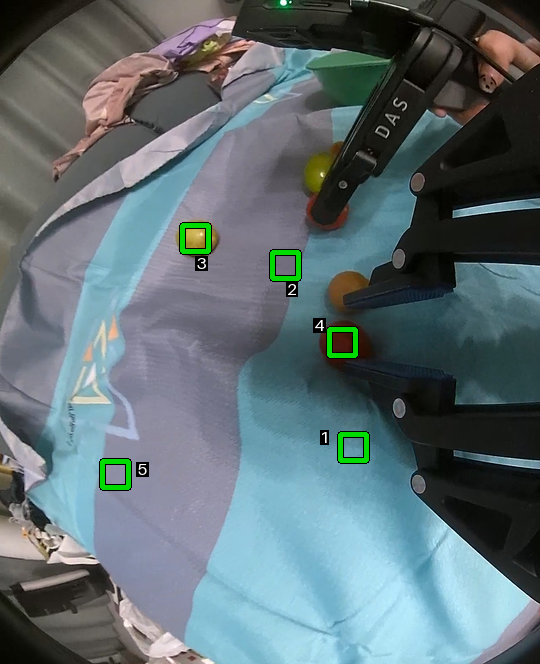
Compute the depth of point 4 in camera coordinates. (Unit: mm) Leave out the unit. 129
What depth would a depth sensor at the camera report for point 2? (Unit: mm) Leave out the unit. 191
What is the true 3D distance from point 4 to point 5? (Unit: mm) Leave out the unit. 252
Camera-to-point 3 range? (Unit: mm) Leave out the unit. 214
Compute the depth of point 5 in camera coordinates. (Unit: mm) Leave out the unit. 189
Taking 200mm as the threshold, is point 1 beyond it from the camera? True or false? false
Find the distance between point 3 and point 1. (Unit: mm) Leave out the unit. 210
